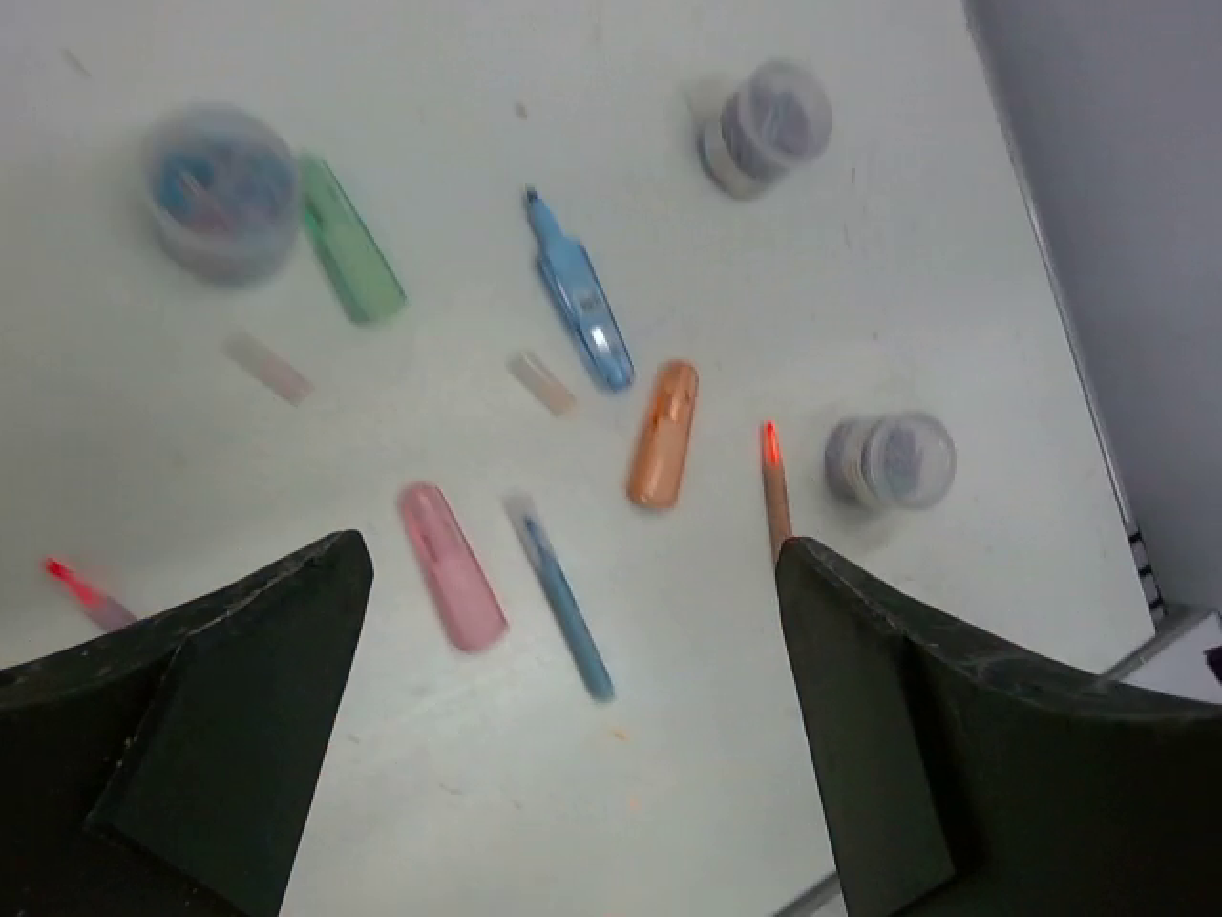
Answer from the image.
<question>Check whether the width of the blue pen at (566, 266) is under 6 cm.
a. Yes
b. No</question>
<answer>a</answer>
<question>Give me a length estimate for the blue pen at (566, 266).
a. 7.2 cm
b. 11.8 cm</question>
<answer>b</answer>
